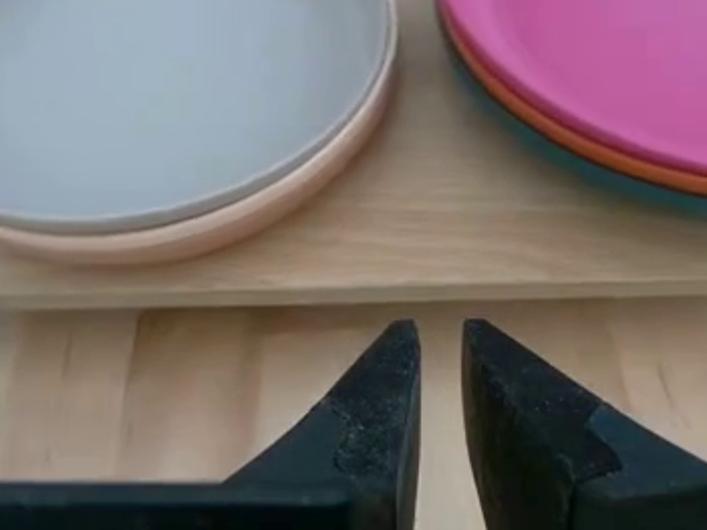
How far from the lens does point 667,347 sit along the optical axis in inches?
9.41

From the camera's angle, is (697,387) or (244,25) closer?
(697,387)

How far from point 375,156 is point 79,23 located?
136 mm

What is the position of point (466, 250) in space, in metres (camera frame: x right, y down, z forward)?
(0.038, -0.005, 0.216)

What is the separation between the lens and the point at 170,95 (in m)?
0.247

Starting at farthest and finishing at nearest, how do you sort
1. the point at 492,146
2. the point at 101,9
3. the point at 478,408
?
the point at 101,9 > the point at 492,146 > the point at 478,408

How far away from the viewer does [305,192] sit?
0.212 m

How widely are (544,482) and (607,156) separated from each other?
0.467ft

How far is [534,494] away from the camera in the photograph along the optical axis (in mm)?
72

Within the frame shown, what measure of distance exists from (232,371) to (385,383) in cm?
17.7

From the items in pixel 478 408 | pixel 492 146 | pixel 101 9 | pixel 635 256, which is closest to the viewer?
pixel 478 408

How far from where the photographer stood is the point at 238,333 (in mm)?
257

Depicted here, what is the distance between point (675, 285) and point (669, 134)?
0.162ft

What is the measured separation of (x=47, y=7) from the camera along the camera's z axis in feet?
0.879

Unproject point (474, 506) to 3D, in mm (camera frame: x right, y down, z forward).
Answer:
(40, 79, 218)

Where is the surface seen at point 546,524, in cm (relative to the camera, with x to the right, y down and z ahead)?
(2.0, 2.7, 6.9)

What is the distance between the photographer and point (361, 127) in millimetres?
216

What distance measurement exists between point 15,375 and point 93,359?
1.16 inches

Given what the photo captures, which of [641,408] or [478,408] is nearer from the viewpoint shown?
[478,408]

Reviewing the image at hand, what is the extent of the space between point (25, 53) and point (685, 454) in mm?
270

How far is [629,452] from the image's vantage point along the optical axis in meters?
0.063

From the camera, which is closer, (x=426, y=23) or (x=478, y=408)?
(x=478, y=408)

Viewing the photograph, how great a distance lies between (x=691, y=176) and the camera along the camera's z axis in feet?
0.585
